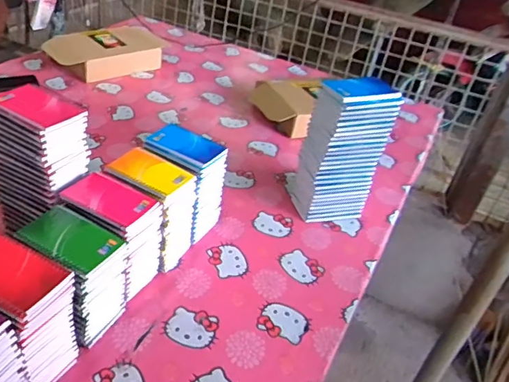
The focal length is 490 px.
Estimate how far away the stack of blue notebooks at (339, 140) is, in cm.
105.3
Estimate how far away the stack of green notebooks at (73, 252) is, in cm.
73.7
